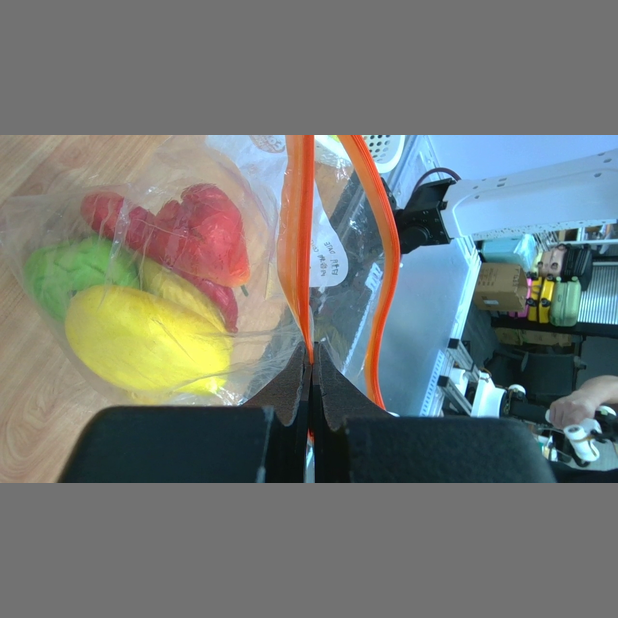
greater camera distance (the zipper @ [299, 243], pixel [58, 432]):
pixel [58, 432]
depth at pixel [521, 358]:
270.4cm
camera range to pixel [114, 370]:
21.7cm
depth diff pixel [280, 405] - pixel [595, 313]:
-323.8cm
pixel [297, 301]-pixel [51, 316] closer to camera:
pixel [297, 301]
